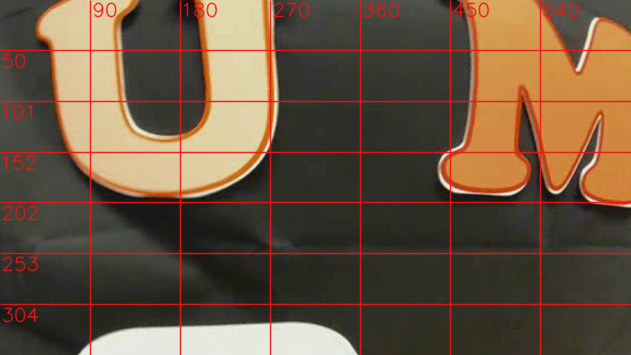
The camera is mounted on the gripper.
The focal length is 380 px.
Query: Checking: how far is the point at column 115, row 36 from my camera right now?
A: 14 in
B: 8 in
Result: A
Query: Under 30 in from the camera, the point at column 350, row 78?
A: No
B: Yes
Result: B
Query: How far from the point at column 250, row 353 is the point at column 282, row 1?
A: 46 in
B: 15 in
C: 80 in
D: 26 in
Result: B
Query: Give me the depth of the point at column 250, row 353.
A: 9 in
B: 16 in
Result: A
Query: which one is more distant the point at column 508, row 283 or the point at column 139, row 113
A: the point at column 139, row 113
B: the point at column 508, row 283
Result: B
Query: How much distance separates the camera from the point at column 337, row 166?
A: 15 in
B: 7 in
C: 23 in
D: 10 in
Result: A
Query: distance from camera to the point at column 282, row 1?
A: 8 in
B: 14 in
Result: B
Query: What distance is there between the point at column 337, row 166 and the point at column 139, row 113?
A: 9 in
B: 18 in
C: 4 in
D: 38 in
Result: A
